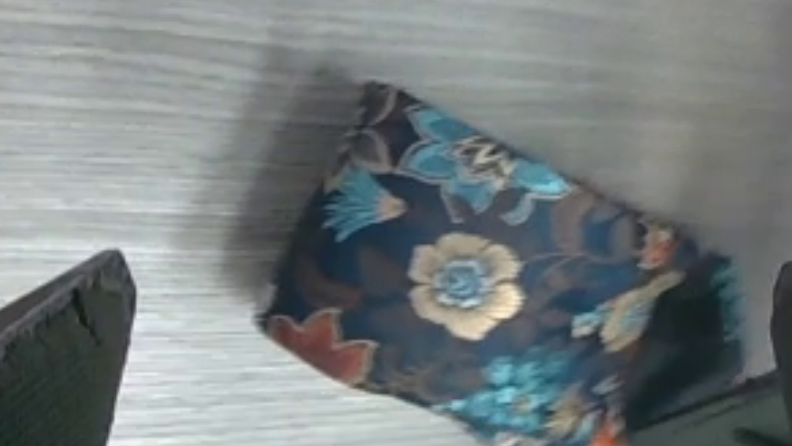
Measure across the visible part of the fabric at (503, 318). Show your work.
Real size ≈ 6.3 cm
Edge pixels: (454, 418), (573, 180)
Apparent size = √((573 - 454)² + (418 - 180)²) = 266 px
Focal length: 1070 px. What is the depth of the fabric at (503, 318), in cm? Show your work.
Depth = focal length × real size / apparent size = 1070 × 6.3 / 266 = 25.3 cm
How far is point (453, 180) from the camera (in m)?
0.25
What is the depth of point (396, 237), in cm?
24.5
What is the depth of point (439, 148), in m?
0.25
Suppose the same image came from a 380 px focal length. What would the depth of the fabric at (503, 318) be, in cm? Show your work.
Depth = focal length × real size / apparent size = 380 × 6.3 / 266 = 9.0 cm
